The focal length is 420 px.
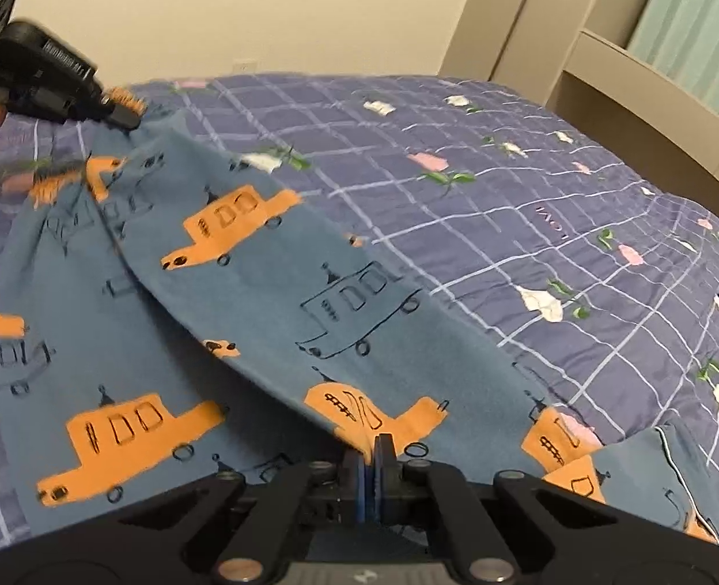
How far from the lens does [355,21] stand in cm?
135.9

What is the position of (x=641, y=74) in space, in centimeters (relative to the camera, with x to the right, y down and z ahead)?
(97.8, -81.1, 112.9)

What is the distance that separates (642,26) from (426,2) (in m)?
0.987

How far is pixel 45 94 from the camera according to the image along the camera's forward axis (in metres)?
0.229

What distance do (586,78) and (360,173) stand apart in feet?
4.627

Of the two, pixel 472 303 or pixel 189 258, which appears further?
pixel 472 303

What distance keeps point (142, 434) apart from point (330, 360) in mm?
101

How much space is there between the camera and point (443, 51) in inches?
66.50

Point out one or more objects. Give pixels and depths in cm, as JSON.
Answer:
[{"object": "pants", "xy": [270, 289], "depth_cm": 24.6}, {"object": "bedspread", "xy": [564, 191], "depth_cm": 56.6}]

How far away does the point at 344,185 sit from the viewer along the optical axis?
15.25 inches

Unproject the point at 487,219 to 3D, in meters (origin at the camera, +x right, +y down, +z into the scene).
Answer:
(0.129, -0.076, 0.420)

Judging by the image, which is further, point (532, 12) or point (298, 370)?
point (532, 12)

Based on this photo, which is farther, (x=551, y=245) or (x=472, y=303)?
(x=551, y=245)

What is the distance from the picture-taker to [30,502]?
12.9cm

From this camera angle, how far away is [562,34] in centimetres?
129.3

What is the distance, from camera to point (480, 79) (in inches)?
64.16

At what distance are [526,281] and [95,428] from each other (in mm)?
340

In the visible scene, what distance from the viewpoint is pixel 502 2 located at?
4.631 ft
